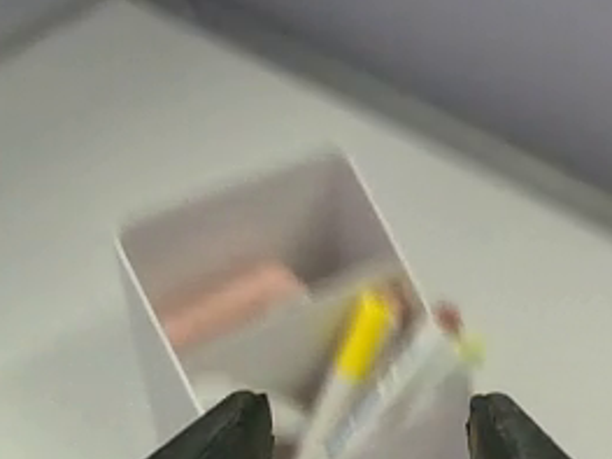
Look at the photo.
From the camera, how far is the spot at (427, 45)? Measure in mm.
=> Roughly 621 mm.
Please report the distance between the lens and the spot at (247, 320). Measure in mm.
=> Roughly 352 mm.
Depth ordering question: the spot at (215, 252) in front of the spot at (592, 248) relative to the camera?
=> Yep.
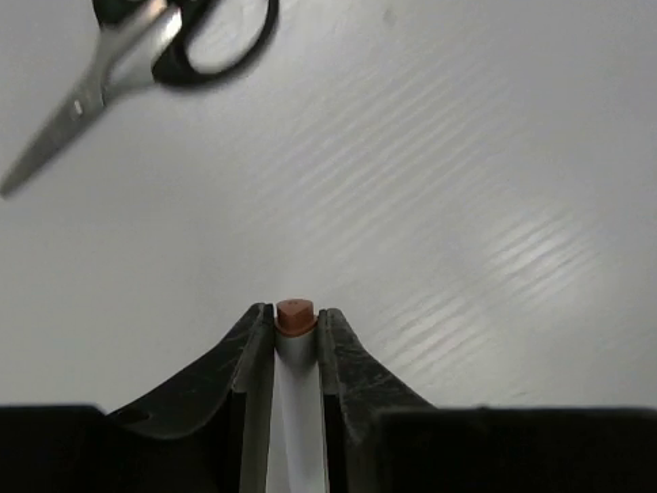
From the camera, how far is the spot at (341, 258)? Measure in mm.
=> Roughly 193 mm.
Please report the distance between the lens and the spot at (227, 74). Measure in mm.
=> Roughly 182 mm.
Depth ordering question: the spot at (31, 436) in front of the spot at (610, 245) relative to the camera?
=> Yep.
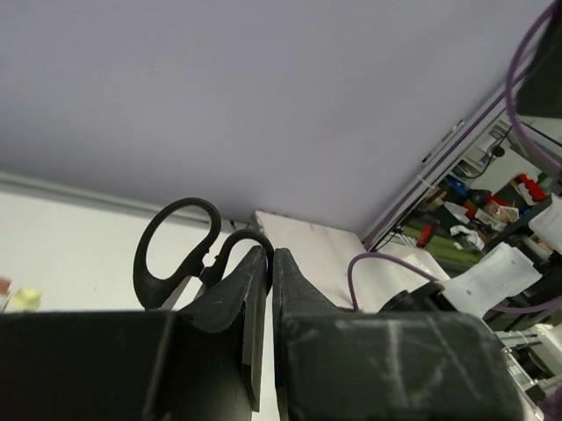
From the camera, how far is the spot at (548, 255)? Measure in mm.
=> Roughly 469 mm.
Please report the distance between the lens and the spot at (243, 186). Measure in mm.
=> Roughly 540 mm.
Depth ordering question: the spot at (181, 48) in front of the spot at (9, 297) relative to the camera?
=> Nope.
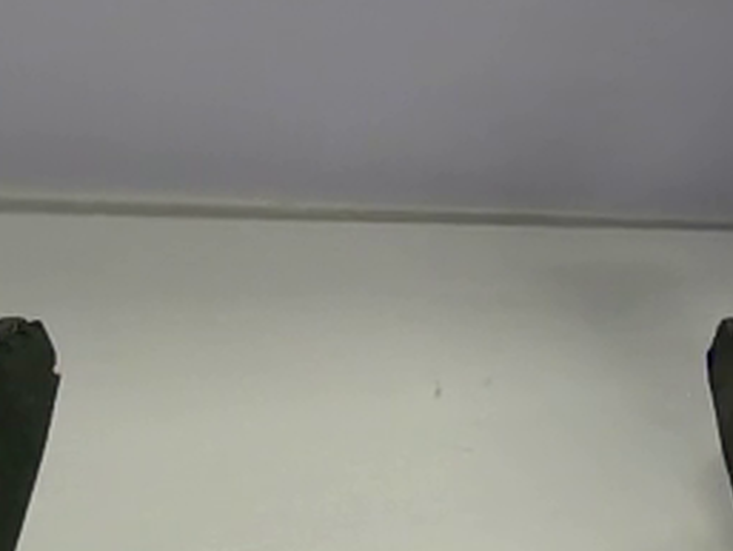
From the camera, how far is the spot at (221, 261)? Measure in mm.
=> Roughly 796 mm.
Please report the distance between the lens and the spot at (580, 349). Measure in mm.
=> Roughly 829 mm.
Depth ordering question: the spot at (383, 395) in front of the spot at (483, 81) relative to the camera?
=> Yep.
